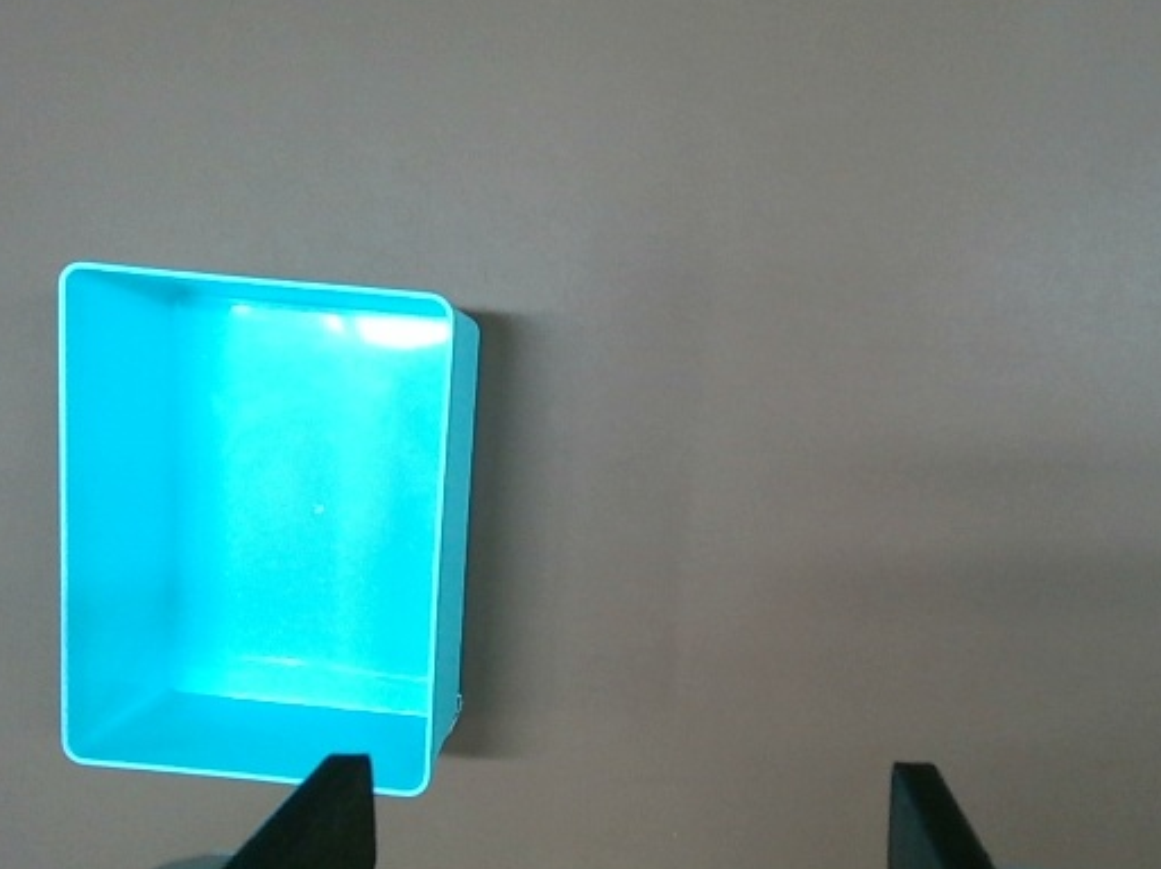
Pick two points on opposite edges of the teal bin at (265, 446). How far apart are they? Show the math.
Real size: about 24.9 cm
Edges: (62, 518), (465, 540)
Apparent size = sqrt((465 - 62)^2 + (540 - 518)^2) = 404 px
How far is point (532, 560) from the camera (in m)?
0.65
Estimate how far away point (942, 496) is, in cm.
63.7
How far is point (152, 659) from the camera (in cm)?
63.6
